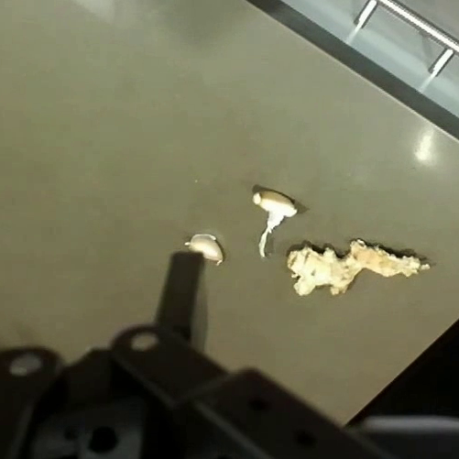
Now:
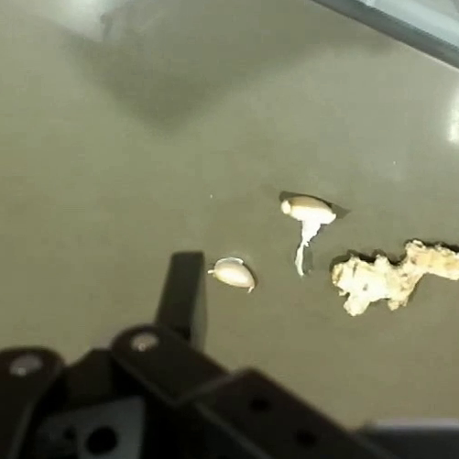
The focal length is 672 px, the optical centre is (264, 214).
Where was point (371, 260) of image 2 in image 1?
[321, 251]
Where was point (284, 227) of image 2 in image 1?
[253, 215]
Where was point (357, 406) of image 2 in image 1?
[299, 379]
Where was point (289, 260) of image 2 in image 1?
[254, 242]
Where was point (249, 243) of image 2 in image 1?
[222, 224]
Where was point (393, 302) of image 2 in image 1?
[334, 288]
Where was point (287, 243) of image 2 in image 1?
[254, 228]
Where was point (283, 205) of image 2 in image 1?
[255, 197]
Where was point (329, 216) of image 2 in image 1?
[291, 211]
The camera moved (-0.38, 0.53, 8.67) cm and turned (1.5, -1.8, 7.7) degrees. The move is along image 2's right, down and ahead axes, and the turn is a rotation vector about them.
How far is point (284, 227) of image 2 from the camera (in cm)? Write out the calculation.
In image 1: (253, 215)
Lens distortion: small
With the camera's turn undone = (253, 215) rotated by (-1.5, 1.8, -7.7) degrees = (275, 233)
Disparity in x = 275 − 284 = -9 px, too small to triangulate
Depth ≈ 45.4 cm
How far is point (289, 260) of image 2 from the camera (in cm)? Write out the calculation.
In image 1: (254, 242)
Lens distortion: small
With the camera's turn undone = (254, 242) rotated by (-1.5, 1.8, -7.7) degrees = (280, 259)
Disparity in x = 280 − 289 = -9 px, too small to triangulate
Depth ≈ 46.7 cm
